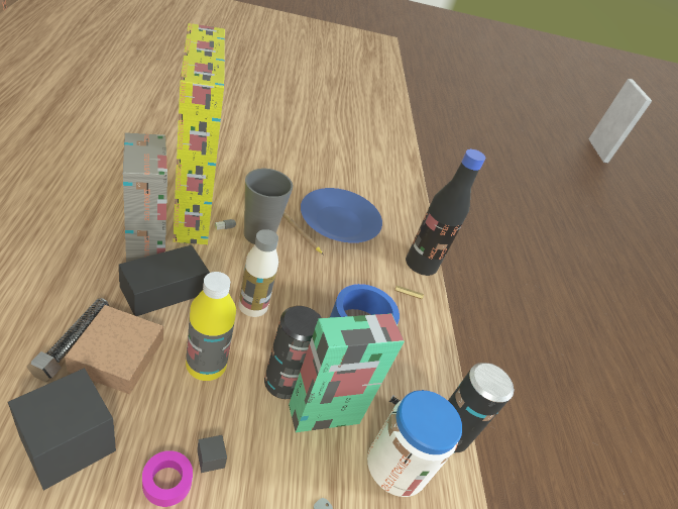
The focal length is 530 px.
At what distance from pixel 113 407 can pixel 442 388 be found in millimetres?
445

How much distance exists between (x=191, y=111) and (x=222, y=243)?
249 millimetres

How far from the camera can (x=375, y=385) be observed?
0.63 m

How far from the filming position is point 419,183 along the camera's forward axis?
1151mm

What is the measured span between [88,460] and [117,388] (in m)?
0.10

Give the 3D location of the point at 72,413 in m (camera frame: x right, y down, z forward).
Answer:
(-0.276, 0.164, 0.530)

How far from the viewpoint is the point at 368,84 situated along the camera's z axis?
1452 mm

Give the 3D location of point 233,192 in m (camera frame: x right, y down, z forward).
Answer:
(-0.196, -0.116, 0.976)

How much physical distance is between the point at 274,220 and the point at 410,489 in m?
0.44

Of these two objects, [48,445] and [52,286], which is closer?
[48,445]

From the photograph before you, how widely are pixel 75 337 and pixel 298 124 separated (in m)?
0.73

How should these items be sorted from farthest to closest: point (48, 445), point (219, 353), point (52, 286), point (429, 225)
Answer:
point (429, 225) > point (52, 286) > point (219, 353) > point (48, 445)

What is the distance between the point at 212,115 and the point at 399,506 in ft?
1.78

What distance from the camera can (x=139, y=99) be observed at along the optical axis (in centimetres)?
112.8

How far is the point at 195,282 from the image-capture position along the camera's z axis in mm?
751

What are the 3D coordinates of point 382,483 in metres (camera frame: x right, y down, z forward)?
(0.051, 0.269, 0.630)

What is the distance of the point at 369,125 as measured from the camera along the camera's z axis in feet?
4.21

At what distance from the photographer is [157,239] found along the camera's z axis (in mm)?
770

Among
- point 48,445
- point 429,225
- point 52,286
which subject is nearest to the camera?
point 48,445

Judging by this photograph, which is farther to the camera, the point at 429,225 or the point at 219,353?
the point at 429,225

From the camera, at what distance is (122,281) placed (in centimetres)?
72.9

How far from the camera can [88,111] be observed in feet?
3.44
